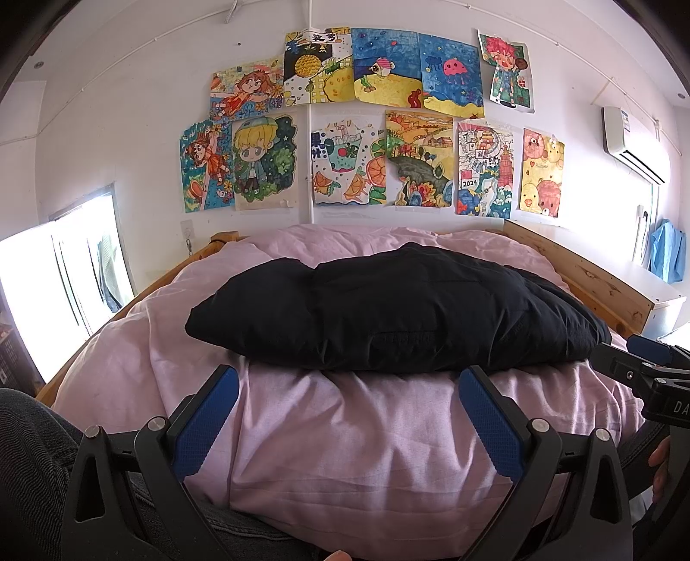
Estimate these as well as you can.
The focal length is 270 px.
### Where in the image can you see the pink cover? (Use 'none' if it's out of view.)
(366, 431)

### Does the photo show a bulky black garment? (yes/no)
yes

